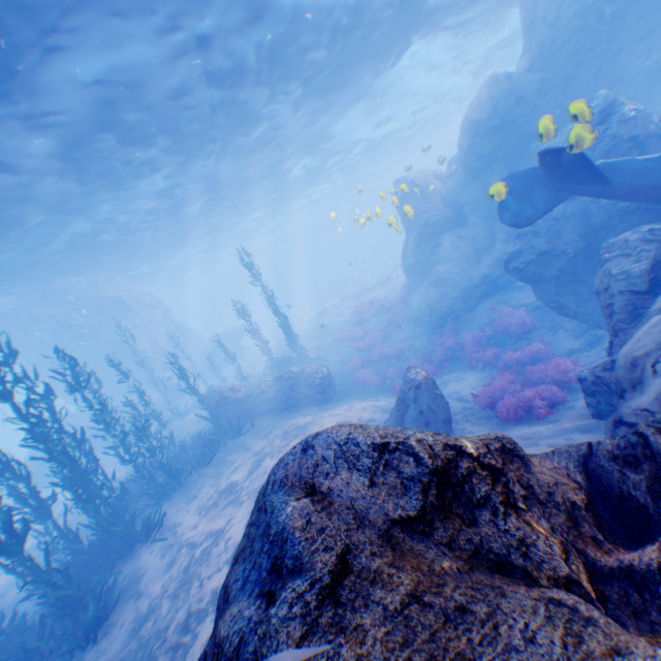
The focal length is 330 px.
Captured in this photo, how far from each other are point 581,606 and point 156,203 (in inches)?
978

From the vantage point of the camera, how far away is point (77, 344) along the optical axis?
27938 millimetres

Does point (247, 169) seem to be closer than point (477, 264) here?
No

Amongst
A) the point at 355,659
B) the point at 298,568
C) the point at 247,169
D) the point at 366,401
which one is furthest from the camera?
the point at 247,169

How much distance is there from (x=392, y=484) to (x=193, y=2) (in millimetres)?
13434

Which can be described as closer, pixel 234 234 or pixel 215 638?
pixel 215 638

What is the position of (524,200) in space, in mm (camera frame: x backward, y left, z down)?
(-10250, -6006, -4020)

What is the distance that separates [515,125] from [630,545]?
60.7 ft

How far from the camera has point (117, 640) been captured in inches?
256

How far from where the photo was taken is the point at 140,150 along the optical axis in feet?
48.5

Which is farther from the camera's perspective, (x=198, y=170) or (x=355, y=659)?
(x=198, y=170)

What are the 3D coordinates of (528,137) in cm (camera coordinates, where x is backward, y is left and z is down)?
(-1577, -943, -919)

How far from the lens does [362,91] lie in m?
20.9

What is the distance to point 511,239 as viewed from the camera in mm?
12594

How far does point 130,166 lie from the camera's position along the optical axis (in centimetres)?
1559

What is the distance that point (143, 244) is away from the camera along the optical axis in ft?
88.7

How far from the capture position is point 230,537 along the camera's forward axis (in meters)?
6.41

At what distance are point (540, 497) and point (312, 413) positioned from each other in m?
11.7

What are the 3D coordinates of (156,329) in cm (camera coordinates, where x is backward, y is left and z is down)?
(-3077, 1620, -5)

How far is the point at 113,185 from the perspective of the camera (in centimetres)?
1633

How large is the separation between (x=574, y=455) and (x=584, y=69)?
1957cm

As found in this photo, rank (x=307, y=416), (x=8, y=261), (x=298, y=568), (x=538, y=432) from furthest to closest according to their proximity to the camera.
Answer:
(x=8, y=261) > (x=307, y=416) > (x=538, y=432) > (x=298, y=568)

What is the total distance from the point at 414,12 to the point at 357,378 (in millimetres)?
17853
